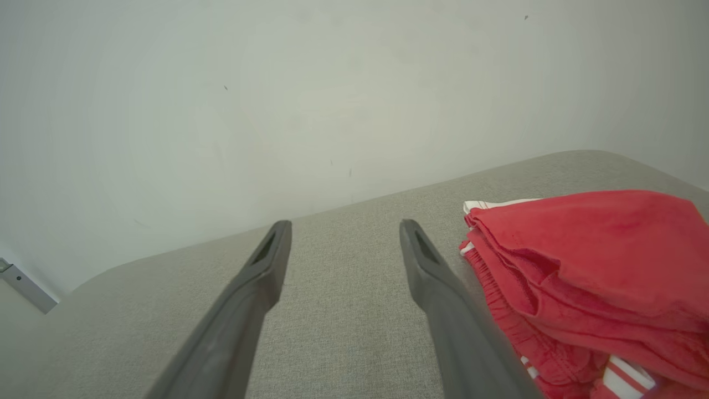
the garment @ 587,271 camera distance (cm): 14.9
point 491,102 depth (from camera) (cm): 52.0
estimated depth of point 162,185 (cm): 62.9
viewer distance to point 220,330 (cm): 6.3
the garment @ 587,271 distance from point 566,202 (cm): 8.0
depth separation point 566,202 to point 117,337 (cm): 11.7
